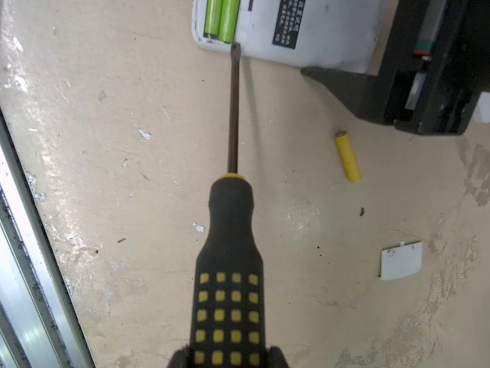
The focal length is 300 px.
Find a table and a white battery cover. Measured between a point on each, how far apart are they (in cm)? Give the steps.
Table: pixel (127, 306), depth ≈ 25.1 cm
White battery cover: pixel (401, 260), depth ≈ 31.0 cm
Offset across the image ≈ 26.6 cm
Depth offset = 31.0 - 25.1 = 5.9 cm
Straight-line distance = √(offset across the image² + depth offset²) = √(26.6² + 5.9²) = 27.2 cm
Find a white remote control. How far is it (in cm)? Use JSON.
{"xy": [328, 12], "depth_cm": 19.9}
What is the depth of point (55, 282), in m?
0.233
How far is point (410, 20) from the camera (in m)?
0.136
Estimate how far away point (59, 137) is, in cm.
19.9
